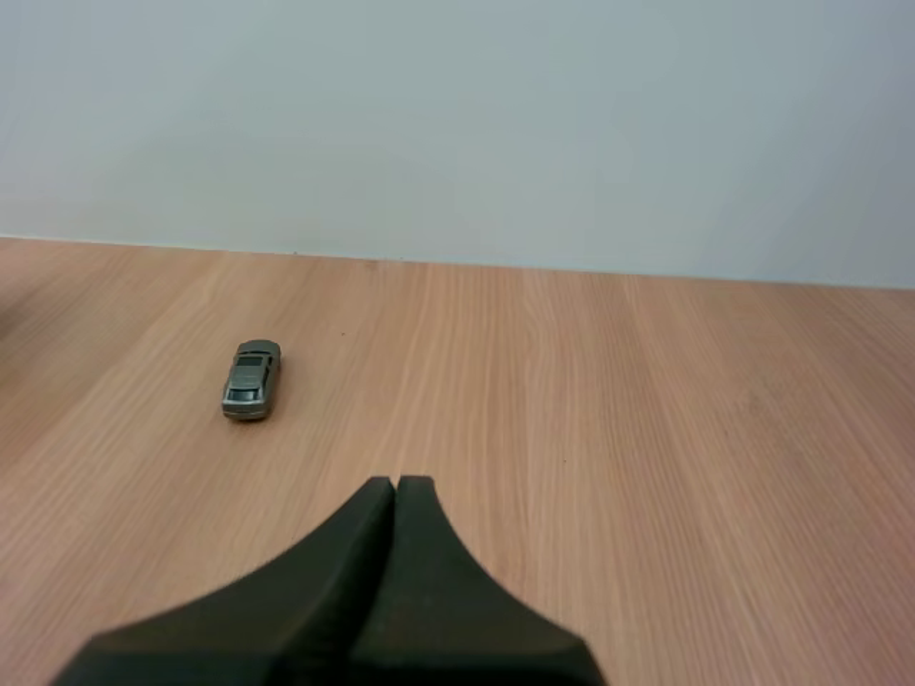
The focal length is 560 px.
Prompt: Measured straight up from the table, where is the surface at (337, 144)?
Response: 9.9 cm

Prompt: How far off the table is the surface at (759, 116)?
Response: 13.6 cm

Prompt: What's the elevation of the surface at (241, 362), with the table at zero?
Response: 2.2 cm

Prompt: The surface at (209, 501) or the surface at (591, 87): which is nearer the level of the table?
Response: The surface at (209, 501)

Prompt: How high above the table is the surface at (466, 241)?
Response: 2.2 cm

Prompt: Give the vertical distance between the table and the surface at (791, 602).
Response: 0.0 cm

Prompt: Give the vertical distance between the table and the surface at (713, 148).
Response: 11.1 cm

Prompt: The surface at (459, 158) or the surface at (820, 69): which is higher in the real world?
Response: The surface at (820, 69)

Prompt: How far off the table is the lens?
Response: 22.1 cm

